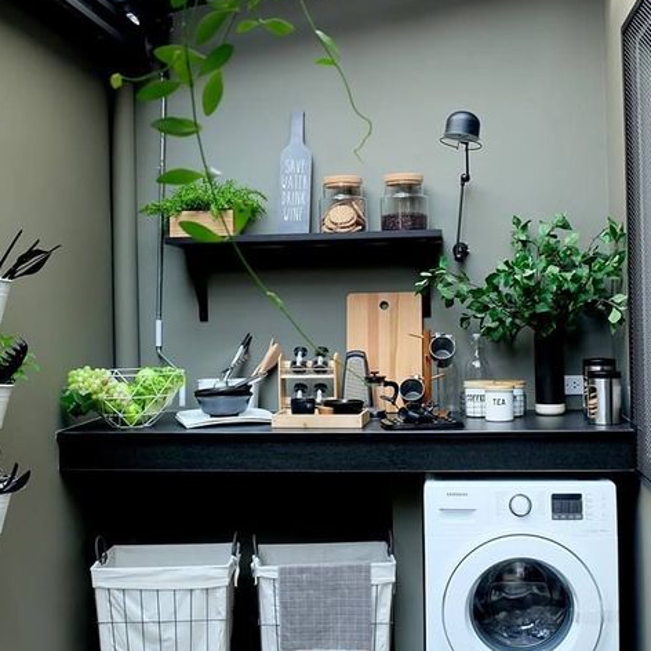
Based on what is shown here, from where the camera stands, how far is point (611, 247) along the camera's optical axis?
3.44 meters

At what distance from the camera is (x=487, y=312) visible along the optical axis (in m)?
3.32

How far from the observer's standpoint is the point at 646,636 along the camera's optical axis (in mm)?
3008

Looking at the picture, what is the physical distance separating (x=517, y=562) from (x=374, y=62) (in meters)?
1.85

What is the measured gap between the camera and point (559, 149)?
353 cm

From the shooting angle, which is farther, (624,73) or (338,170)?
(338,170)

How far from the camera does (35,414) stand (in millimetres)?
3053

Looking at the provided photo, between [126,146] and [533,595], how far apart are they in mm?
2190

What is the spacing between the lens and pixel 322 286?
12.0 feet

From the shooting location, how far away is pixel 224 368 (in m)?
3.72

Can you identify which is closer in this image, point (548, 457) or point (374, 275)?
point (548, 457)

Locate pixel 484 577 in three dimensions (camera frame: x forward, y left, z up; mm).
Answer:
(3163, -512, -807)

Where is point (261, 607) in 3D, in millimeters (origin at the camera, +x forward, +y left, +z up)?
(3308, 214, -943)

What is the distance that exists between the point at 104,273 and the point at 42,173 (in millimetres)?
623

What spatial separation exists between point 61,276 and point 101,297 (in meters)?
0.39

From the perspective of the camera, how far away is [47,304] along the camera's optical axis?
3.13 m

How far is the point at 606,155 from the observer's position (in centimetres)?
351

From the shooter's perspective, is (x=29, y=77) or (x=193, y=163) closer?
(x=29, y=77)

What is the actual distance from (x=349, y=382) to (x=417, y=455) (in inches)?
20.8

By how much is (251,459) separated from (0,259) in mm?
1008

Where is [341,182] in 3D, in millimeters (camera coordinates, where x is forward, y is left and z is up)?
(3467, -57, 510)
